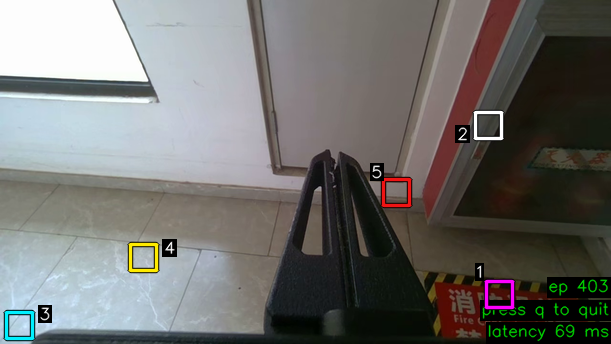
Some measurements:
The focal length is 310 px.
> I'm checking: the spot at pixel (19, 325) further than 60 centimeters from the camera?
Yes
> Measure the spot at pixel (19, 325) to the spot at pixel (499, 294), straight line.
Roughly 182.1 centimeters.
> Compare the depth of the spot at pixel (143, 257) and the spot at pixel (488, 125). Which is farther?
The spot at pixel (143, 257), I'd say.
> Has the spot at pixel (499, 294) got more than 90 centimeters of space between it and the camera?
Yes
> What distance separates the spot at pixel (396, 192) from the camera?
The camera is 139.3 centimeters from the spot at pixel (396, 192).
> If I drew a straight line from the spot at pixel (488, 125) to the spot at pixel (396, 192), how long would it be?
I get 57.6 centimeters.
